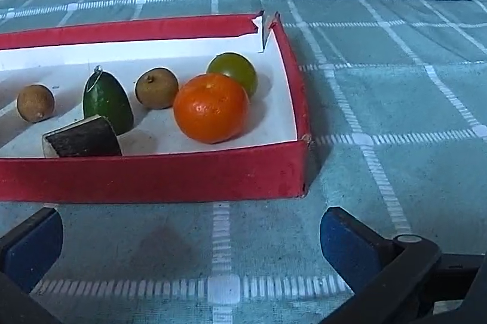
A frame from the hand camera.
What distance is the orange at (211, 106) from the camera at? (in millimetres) 253
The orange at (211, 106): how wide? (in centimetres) 4.3
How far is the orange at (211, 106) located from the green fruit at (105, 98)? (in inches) 2.7
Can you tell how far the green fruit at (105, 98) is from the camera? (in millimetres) 274
